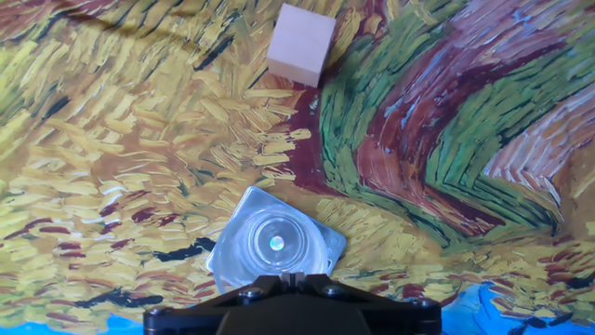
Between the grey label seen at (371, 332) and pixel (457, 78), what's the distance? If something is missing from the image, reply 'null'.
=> null
Depth of the cube from the viewer? If something is missing from the image, reply 'null'.
=> 43.0 cm.
Find the distance between the cup and the camera. If something is missing from the image, reply 'null'.
=> 46.5 cm.
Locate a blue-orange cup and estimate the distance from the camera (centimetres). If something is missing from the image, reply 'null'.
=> null
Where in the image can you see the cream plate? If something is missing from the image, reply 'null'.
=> null
